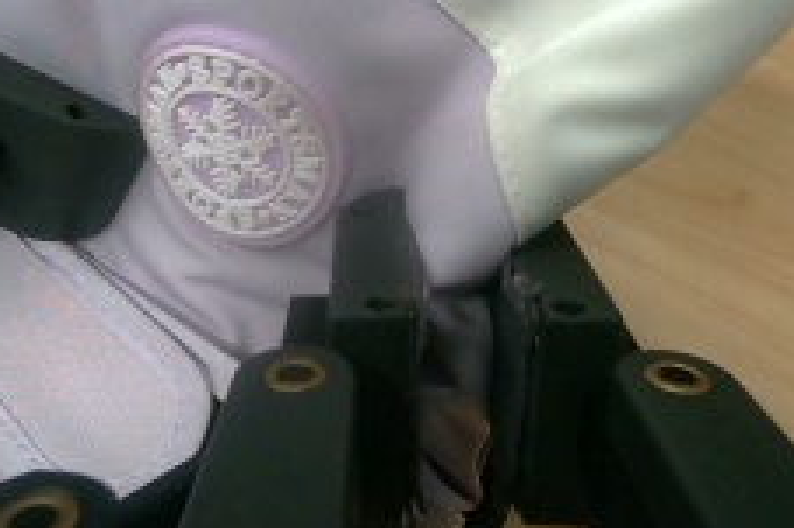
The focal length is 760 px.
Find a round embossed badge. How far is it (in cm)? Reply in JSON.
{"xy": [239, 124], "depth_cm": 8.5}
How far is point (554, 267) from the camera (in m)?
0.08
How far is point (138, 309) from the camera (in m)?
0.10
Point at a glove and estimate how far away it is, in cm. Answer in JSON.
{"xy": [424, 1], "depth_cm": 7.6}
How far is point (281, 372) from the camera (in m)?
0.07
